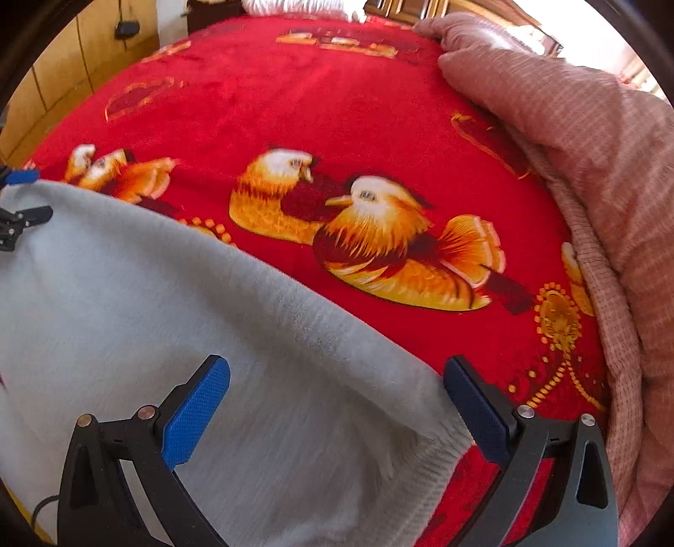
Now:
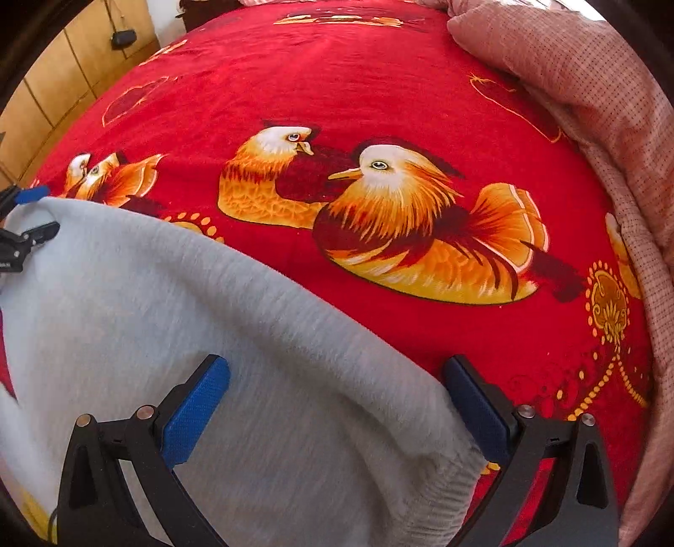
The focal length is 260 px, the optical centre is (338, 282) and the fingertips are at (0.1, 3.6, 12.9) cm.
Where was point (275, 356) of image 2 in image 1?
[281, 346]
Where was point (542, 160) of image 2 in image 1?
[508, 194]
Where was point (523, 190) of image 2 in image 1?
[486, 221]
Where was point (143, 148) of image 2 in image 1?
[151, 150]
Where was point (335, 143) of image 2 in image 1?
[332, 173]
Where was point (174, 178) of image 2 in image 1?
[187, 185]
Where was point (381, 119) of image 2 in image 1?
[370, 151]
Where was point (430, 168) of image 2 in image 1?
[408, 200]
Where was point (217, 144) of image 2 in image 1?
[226, 157]
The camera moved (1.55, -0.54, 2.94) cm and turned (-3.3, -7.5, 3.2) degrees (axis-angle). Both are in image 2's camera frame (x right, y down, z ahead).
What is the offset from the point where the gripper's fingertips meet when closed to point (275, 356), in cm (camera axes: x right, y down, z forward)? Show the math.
Same point in image 1: (281, 346)
Lens distortion: small
Without the rotation = (281, 346) rotated by (3.3, 7.5, -3.2) degrees = (319, 331)
Disparity in x = 319 - 275 = 44 px
Pixels from centre = 319 - 338 = -19 px
Depth = (focal length × move right - pixels from centre × move ahead) / disparity = (260 × 1.55 - (-19) × 2.94) / 44 = (403 - (-55.86)) / 44 = 458.86 / 44 = 10.4 cm
Right of the camera ≈ -2.6 cm
Down from the camera ≈ 3.1 cm
Offset = (right, down, depth) - fingertips = (-2.6, 3.1, 10.4) - (0.1, 3.6, 12.9) = (-2.7, -0.5, -2.5) cm
Would closing now pinch that exact spot? maybe
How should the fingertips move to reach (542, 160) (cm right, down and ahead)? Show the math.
Same point in image 1: (508, 194)
Lens distortion: too large to triangulate
Depth by eye ≈ 15.8 cm
Right of the camera ≈ 18.3 cm
Down from the camera ≈ -10.9 cm
Offset = (right, down, depth) - fingertips = (18.3, -10.9, 15.8) - (0.1, 3.6, 12.9) = (18.2, -14.5, 2.9) cm
Would closing now pinch that exact spot? no
